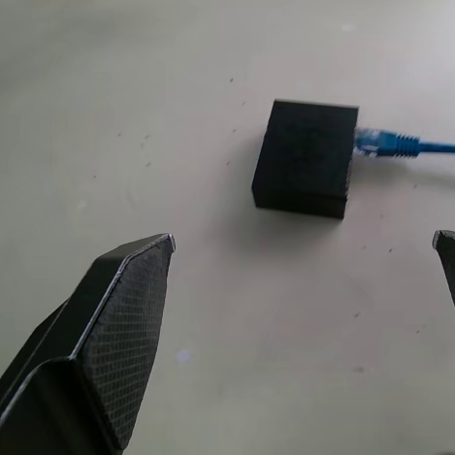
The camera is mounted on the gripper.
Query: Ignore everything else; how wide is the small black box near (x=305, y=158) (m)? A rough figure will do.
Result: 0.04m
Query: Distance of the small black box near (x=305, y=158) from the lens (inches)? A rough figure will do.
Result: 7in
